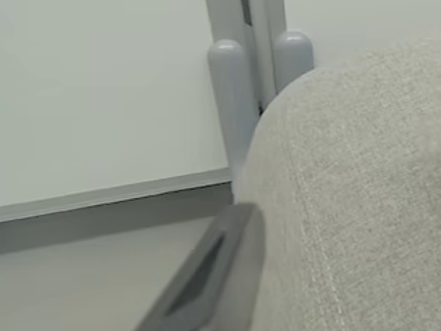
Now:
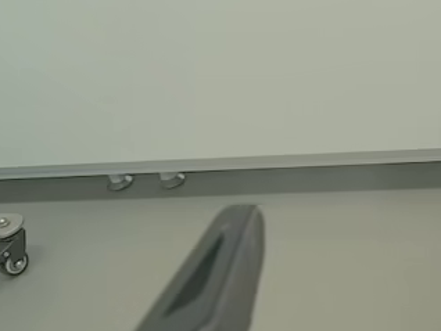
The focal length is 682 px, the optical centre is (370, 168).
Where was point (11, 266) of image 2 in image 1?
out of view
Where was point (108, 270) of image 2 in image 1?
out of view
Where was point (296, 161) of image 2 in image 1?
out of view
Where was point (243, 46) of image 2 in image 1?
out of view
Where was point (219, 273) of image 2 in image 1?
on the gripper
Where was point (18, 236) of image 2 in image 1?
out of view
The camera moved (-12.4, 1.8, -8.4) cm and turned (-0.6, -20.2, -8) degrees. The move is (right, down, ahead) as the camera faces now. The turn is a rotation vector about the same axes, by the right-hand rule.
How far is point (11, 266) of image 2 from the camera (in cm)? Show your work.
Same point in image 1: out of view, so can't triangulate
Estimated depth ≈ 93.8 cm
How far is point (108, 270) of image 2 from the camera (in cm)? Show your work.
Same point in image 1: out of view, so can't triangulate
Estimated depth ≈ 93.3 cm
